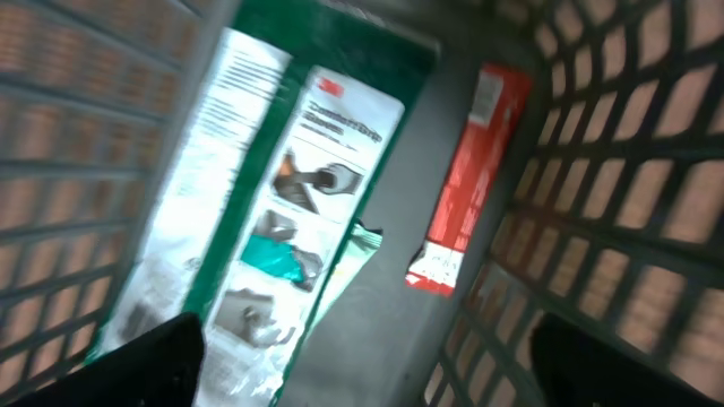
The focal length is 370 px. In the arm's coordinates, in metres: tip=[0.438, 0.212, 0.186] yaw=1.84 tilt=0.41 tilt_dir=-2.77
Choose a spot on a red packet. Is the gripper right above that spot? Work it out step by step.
Red packet: pixel (503, 85)
Going straight down, the gripper lands at: (372, 242)
Offset right in the image ≈ 0.083 m
Offset up in the image ≈ 0.105 m
Image right, in the arm's axes = (cos(yaw), sin(yaw)) = (cos(1.84), sin(1.84)) = (-0.266, 0.964)
Image up, in the arm's axes = (-sin(yaw), cos(yaw)) = (-0.964, -0.266)
Move = offset right × image right + offset up × image up = 0.083 × (-0.266, 0.964) + 0.105 × (-0.964, -0.266) = (-0.123, 0.052) m
Target = tip + move = (0.438, 0.212) + (-0.123, 0.052) = (0.315, 0.264) m
Distance to move = √((-0.123)² + 0.052²) = 0.134 m
Lined up (within 0.02 m)? 0.134 ≥ 0.02, so no
